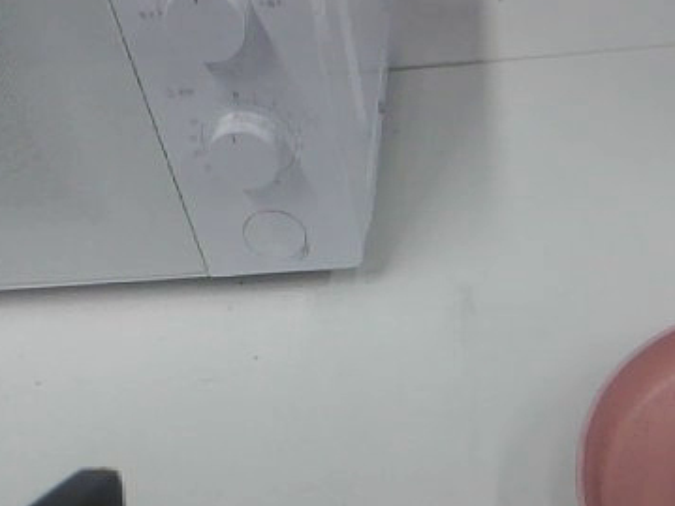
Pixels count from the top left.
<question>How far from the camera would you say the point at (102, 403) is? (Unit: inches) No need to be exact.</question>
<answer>~20 in.</answer>
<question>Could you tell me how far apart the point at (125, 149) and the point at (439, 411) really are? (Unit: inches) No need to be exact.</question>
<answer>~8 in.</answer>
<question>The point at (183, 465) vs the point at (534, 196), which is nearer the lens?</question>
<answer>The point at (183, 465).</answer>
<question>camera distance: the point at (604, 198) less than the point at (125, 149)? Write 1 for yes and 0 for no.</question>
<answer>0</answer>
